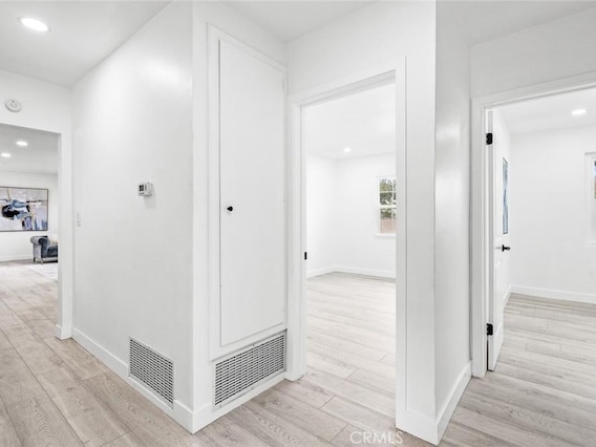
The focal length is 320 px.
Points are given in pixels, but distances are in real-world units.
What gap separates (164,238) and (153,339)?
27.3 inches

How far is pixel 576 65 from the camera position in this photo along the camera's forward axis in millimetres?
2098

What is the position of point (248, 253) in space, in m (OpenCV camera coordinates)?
(-0.33, 0.20, 2.15)

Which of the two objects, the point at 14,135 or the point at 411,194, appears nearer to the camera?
the point at 411,194

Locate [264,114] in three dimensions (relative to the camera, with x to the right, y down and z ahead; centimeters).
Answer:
(-23, -76, 225)

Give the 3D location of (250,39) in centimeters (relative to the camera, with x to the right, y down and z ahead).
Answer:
(-32, -124, 216)

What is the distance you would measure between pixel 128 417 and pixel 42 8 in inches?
104

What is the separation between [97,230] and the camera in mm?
2814

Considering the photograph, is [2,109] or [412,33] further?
[2,109]

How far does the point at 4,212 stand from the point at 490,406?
38.3ft

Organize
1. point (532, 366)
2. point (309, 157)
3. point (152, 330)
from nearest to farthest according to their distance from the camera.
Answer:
point (152, 330) → point (532, 366) → point (309, 157)

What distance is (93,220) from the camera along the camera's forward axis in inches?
113

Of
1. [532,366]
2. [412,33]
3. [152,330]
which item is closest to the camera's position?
[412,33]

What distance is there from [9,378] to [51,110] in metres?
2.39

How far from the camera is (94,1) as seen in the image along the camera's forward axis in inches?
78.9

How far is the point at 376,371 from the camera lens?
8.37ft

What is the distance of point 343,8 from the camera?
6.65ft

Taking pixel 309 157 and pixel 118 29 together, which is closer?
pixel 118 29

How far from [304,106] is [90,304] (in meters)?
2.56

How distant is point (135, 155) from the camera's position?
7.64 ft

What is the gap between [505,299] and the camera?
4.61 m

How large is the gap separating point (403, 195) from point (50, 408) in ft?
8.50

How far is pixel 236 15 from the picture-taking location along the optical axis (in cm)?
206
